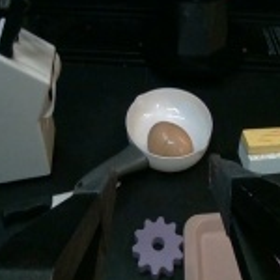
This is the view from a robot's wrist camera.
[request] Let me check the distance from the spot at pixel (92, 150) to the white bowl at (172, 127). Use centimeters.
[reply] 10.9 cm
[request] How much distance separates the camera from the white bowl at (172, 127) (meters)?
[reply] 0.368 m
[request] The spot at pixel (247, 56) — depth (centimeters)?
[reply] 51.2 cm
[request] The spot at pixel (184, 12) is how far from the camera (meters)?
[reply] 0.481 m
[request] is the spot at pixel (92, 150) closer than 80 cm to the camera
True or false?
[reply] True
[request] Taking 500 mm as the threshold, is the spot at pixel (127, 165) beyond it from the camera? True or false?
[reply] False
